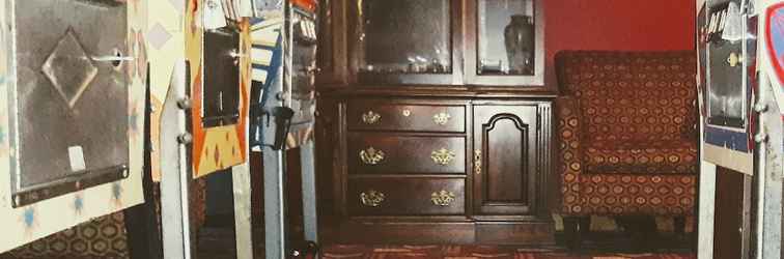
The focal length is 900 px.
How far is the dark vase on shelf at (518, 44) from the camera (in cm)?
402.0
